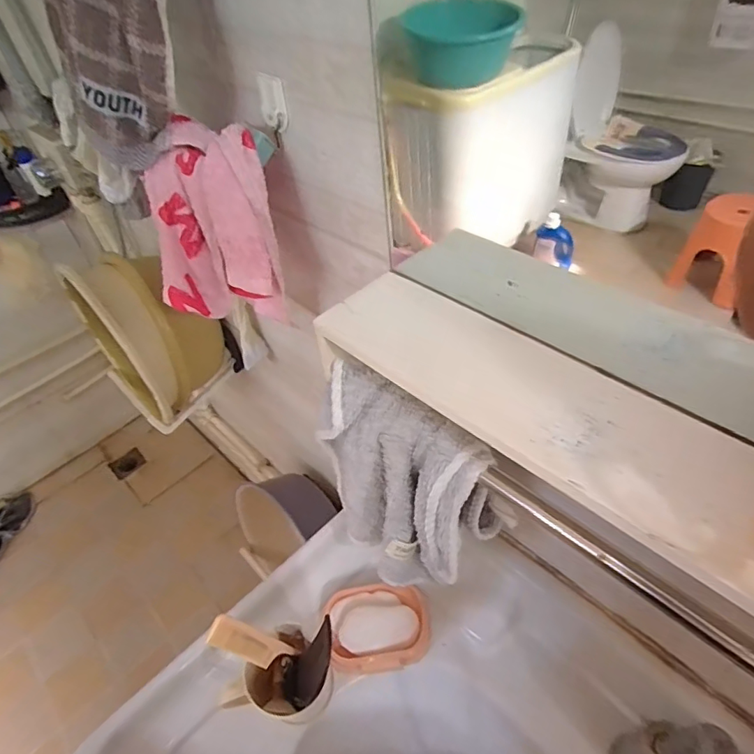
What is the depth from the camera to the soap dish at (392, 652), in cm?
59.6
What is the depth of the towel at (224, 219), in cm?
53.2
